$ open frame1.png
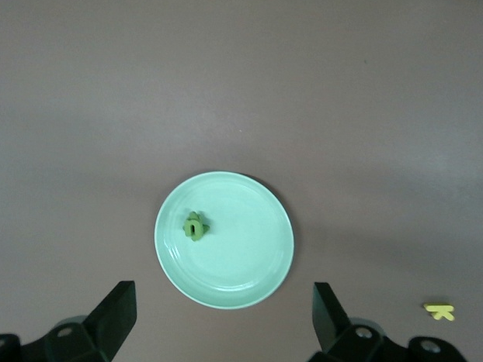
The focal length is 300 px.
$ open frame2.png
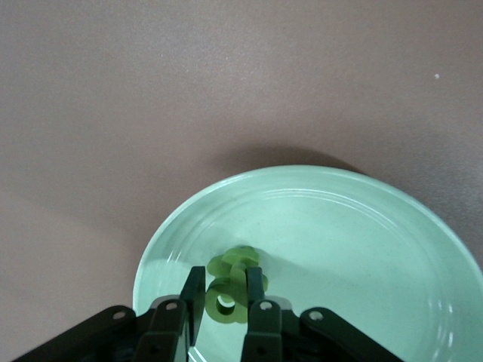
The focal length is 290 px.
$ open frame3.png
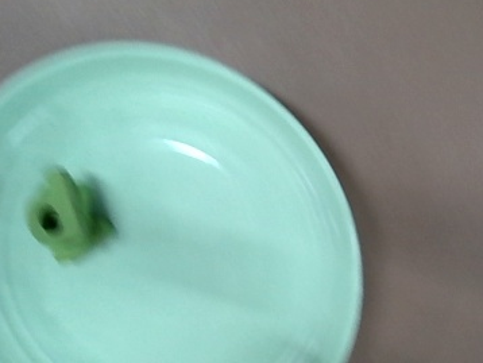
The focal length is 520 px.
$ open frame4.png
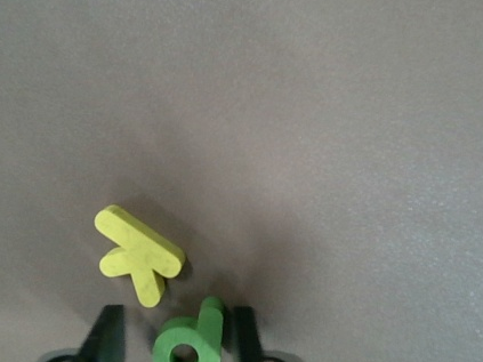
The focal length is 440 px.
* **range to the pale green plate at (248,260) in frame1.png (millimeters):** 442
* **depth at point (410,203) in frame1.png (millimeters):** 403
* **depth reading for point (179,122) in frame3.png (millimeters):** 249
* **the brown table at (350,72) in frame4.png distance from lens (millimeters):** 139
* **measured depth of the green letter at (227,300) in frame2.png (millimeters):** 162
